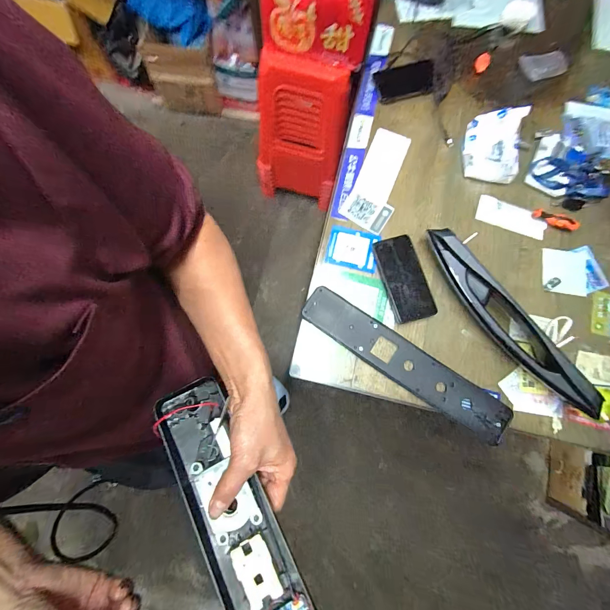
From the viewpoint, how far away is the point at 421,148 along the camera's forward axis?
2.108 ft

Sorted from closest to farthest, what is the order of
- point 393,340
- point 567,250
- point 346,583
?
point 393,340 < point 567,250 < point 346,583

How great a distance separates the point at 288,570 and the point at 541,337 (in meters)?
0.503

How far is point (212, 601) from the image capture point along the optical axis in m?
1.130

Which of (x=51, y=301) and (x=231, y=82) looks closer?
(x=51, y=301)

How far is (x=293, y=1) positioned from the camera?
0.763m

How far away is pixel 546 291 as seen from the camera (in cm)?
60.6

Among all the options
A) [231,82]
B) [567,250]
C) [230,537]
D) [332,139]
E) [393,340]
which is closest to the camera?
[230,537]

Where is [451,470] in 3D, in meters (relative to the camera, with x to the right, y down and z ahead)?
(0.600, 0.678, 1.247)

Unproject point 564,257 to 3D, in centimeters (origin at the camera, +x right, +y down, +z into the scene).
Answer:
(52.5, -9.5, 61.4)

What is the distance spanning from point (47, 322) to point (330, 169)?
1.191 meters

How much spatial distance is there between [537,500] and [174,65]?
2.521 metres

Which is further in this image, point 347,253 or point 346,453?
point 346,453

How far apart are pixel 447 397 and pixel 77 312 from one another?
55.0cm

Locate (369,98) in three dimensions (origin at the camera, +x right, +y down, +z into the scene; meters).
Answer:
(0.141, -0.453, 0.666)

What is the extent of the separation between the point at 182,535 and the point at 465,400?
50.11 inches

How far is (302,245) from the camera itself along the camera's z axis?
1.401 metres

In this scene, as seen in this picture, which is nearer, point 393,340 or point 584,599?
point 393,340

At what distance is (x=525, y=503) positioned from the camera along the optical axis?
1286mm

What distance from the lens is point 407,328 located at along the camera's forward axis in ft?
1.870

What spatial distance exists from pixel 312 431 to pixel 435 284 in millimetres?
916

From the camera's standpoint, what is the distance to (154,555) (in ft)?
3.873

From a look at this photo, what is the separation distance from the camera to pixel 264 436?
29.8 cm
